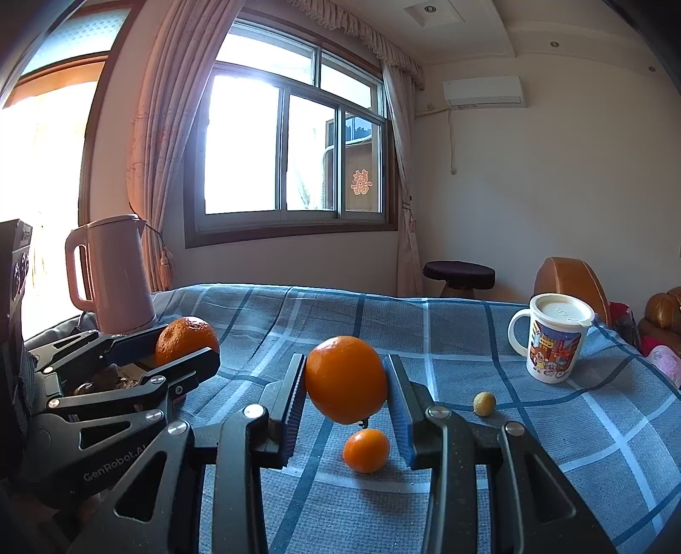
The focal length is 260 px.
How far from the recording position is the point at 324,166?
68.79 inches

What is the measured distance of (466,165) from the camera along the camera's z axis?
80.37 inches

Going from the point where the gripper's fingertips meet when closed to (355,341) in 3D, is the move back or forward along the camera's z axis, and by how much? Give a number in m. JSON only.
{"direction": "back", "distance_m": 0.019}

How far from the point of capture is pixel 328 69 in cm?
155.9

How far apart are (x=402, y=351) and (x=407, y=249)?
2.128 meters

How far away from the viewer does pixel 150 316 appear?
41.7cm

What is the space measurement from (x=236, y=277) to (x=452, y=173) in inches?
82.79

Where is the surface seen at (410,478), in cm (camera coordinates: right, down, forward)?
(5.1, 14.2, 16.0)

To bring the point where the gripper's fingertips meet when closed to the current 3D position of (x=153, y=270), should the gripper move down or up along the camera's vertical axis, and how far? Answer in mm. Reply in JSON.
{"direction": "up", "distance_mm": 134}

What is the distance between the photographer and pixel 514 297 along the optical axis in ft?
6.594

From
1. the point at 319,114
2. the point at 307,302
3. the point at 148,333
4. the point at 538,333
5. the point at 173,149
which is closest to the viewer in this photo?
the point at 148,333

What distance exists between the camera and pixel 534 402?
0.223m

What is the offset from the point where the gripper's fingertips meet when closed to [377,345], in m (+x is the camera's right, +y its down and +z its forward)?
(0.047, 0.037, 0.233)

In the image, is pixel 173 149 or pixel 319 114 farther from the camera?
pixel 319 114

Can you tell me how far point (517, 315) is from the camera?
30.2 cm

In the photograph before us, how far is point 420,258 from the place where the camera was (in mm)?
2564

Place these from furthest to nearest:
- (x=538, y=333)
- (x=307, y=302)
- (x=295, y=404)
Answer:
(x=307, y=302)
(x=538, y=333)
(x=295, y=404)

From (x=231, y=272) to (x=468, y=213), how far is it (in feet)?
6.733

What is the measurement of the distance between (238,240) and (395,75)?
204.1cm

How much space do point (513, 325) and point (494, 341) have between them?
0.040 m

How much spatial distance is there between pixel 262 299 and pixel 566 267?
1.363 m

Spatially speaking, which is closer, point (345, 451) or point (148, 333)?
point (148, 333)

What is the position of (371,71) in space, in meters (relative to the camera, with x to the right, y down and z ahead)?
(0.253, -1.988, 1.709)

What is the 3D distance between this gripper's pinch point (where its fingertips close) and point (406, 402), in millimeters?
52

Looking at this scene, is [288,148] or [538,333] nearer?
[538,333]

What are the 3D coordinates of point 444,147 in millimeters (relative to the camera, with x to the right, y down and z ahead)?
(986, -1427, 2127)

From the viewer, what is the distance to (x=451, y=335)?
0.357 metres
